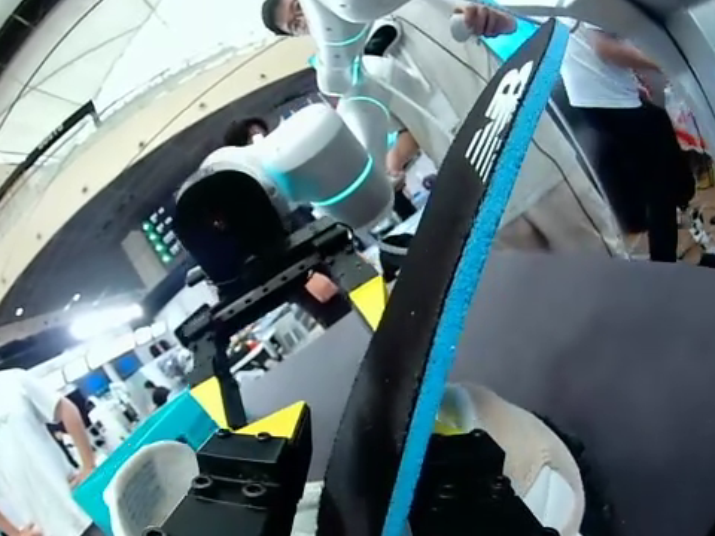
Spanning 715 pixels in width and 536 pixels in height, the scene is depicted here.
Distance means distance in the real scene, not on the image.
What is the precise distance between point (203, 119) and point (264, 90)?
4.333ft

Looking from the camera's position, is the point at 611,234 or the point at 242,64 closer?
the point at 611,234

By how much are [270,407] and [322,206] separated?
461 mm

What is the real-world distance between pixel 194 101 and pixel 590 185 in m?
6.066

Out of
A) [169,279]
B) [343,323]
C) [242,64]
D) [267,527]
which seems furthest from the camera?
[169,279]

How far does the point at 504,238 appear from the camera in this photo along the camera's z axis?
76.1 cm

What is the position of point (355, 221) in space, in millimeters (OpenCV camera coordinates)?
(-3, -59, 397)

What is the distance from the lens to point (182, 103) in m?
4.540

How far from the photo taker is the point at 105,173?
419.6 centimetres

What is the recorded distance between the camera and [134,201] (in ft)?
16.566

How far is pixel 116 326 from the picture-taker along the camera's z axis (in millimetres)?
5223

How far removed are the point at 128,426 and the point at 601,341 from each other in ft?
20.259

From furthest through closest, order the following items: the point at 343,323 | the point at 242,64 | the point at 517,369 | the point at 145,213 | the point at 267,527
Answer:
1. the point at 145,213
2. the point at 242,64
3. the point at 343,323
4. the point at 517,369
5. the point at 267,527

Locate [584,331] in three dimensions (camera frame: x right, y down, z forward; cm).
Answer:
(20.2, 5.3, 22.2)

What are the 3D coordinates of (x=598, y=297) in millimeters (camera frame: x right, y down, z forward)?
(237, 25, 244)

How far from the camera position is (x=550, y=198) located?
0.662 meters

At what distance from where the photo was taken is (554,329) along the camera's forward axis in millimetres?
258

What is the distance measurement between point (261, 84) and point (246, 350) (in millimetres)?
5216

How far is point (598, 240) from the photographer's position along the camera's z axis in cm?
63.9

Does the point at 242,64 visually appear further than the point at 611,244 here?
Yes

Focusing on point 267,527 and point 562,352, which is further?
point 562,352

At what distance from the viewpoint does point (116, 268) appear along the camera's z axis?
522.6 centimetres

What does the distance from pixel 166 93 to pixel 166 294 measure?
4089mm
